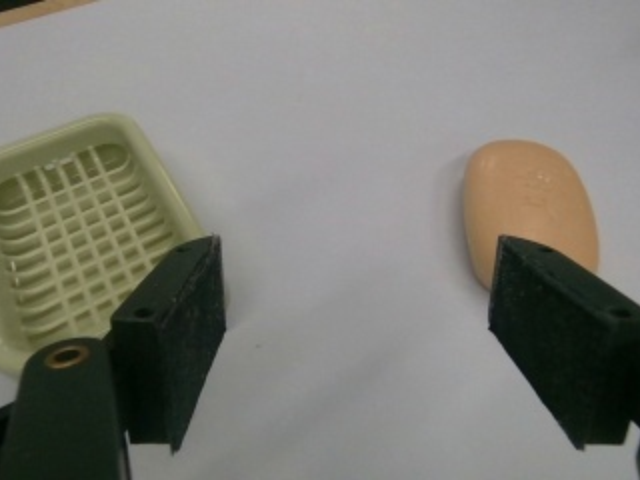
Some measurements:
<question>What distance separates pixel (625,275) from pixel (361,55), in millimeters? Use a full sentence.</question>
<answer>Pixel (361,55) lies at a distance from pixel (625,275) of about 208 mm.</answer>
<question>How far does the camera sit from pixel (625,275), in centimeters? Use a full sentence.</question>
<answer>Pixel (625,275) sits 20.2 cm from the camera.</answer>
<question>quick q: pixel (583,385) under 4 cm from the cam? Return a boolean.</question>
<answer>False</answer>
